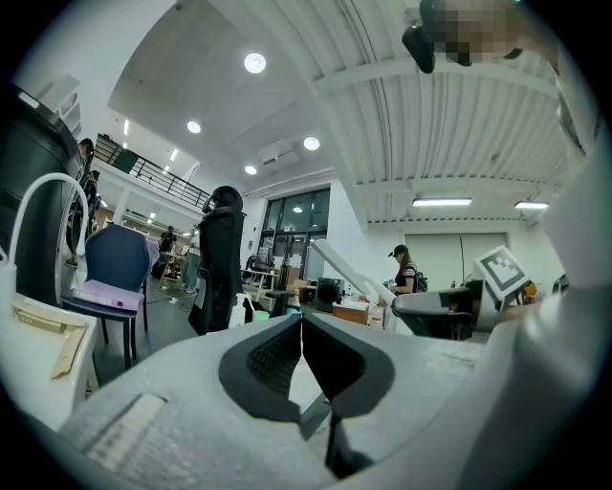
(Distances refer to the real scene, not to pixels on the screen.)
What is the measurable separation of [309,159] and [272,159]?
1.250m

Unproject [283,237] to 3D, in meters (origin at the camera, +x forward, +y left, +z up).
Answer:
(5.597, 0.741, 0.192)

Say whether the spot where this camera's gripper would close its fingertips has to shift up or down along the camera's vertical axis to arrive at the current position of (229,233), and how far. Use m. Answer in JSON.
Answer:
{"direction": "up", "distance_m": 0.098}

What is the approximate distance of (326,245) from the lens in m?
0.210

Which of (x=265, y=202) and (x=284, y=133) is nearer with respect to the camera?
(x=284, y=133)

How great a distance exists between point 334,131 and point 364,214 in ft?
7.627

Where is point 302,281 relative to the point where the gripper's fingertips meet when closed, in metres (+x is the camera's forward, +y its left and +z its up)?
(4.238, 0.003, -1.151)

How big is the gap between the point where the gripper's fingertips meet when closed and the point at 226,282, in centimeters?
68.0

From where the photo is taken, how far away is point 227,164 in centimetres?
484.8

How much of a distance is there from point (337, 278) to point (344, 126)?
3536mm

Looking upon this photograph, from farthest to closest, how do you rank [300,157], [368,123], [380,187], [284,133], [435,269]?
[300,157] → [284,133] → [435,269] → [380,187] → [368,123]

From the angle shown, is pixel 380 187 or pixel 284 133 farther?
pixel 284 133

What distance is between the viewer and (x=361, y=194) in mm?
2610

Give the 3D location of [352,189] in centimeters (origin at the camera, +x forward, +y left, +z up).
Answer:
(235.4, -86.7, 93.5)

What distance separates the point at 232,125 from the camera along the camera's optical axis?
10.947ft

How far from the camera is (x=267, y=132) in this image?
361.3 centimetres

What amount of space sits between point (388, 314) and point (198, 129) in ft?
23.864

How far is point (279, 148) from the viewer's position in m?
4.157

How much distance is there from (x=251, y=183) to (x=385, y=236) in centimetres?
561.8

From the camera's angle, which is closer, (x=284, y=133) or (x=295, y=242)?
(x=284, y=133)

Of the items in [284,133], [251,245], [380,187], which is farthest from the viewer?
[251,245]

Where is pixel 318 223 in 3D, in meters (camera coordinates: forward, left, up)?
(5.026, -0.577, 0.679)

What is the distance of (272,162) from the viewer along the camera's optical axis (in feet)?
14.698

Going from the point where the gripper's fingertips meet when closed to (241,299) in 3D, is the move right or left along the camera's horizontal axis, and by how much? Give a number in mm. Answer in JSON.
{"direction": "left", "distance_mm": 223}

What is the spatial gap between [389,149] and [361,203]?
133.0 centimetres

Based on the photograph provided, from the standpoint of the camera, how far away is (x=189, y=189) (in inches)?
167.97

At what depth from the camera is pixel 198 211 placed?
4.531m
